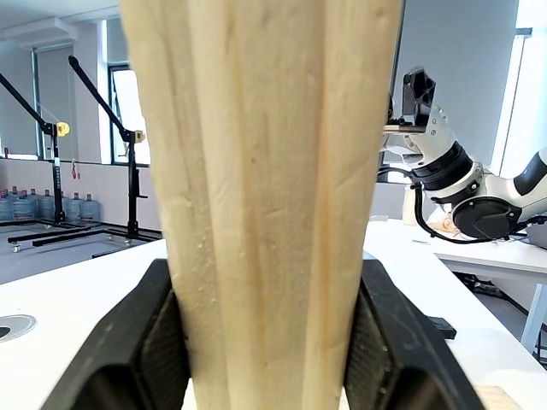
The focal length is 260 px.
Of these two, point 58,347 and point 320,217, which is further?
point 58,347

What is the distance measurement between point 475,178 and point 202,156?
15.30 inches

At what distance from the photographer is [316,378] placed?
0.064 meters

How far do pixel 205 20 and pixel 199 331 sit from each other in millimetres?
61

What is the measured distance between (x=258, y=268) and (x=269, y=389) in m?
0.033

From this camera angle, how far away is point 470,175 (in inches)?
12.77

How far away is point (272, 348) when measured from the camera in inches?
2.39

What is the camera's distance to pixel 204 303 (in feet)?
0.192

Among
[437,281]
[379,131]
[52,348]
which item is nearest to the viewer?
[379,131]

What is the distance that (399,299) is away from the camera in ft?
0.190

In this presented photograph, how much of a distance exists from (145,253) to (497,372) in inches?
24.75

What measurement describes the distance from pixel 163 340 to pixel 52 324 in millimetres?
368

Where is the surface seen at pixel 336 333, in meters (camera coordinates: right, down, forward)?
(0.015, 0.026, 0.060)

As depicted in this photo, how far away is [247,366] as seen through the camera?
0.205 feet

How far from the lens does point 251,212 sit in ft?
0.168

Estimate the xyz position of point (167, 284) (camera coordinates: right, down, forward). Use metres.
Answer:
(-0.025, 0.014, 0.060)

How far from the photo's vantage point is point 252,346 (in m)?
0.060

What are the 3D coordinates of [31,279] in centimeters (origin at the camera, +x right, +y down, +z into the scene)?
(-39.3, 9.1, 41.9)

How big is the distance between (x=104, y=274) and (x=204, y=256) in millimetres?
504

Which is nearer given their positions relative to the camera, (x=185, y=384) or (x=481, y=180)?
(x=185, y=384)

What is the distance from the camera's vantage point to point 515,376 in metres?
0.287

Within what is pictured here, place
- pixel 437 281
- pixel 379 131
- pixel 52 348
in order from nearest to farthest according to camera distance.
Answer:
1. pixel 379 131
2. pixel 52 348
3. pixel 437 281

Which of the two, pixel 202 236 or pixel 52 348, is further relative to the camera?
pixel 52 348
